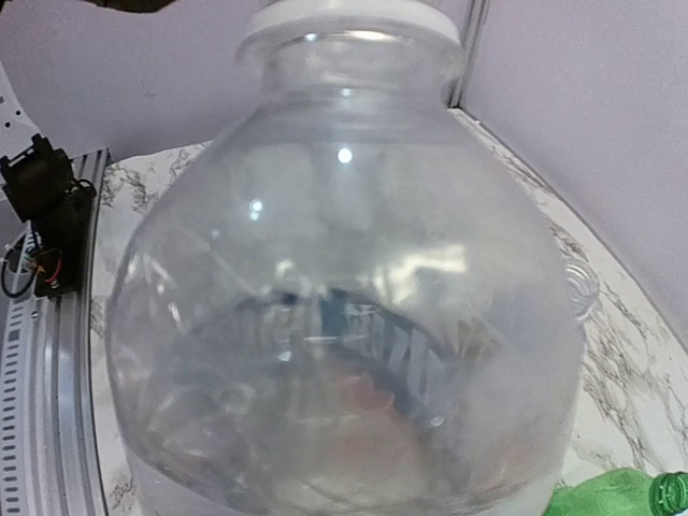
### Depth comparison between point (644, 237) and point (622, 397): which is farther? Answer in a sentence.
Checking point (644, 237) against point (622, 397), the farther from the camera turns out to be point (644, 237).

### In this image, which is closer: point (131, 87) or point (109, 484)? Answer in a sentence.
Between point (131, 87) and point (109, 484), the lens is nearest to point (109, 484).

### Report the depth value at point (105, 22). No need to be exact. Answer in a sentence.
Measured from the camera, point (105, 22) is 41 centimetres away.

